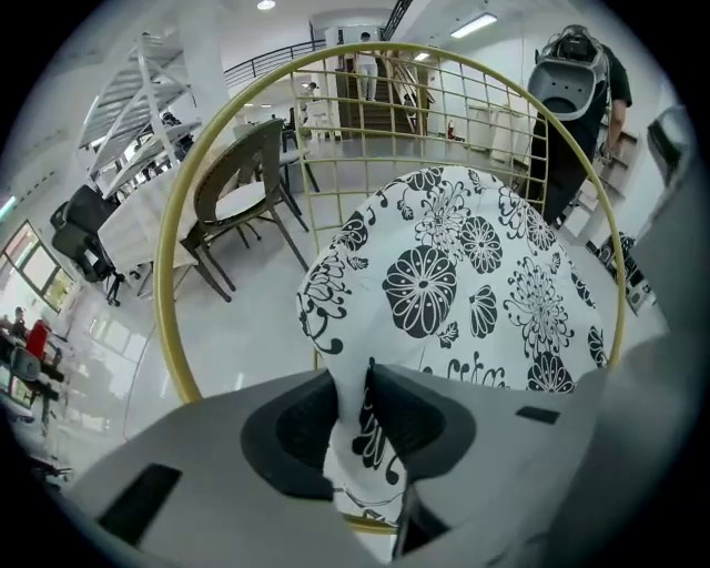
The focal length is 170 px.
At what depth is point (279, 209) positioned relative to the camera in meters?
1.32

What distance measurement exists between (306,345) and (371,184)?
1493 mm

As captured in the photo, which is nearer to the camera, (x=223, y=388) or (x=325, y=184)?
(x=223, y=388)

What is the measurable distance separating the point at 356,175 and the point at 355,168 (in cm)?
7.3

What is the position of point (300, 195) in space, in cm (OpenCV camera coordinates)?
(-49.6, -82.0, 144.0)

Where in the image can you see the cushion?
[477,267]

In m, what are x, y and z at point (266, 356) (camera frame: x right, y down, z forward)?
(-0.323, 0.280, 0.559)

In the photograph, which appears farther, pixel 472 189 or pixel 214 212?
pixel 214 212

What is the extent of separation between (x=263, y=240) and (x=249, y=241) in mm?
123

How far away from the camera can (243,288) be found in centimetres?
77.6

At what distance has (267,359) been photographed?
55.1 cm

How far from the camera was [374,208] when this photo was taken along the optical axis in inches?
6.74

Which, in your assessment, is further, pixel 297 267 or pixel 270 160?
pixel 297 267

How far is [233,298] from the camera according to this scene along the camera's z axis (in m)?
0.74

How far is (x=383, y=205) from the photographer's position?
0.562ft

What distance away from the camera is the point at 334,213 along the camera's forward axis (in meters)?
1.17

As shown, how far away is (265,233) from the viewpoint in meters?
1.08

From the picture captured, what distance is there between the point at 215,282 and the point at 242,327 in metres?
0.25
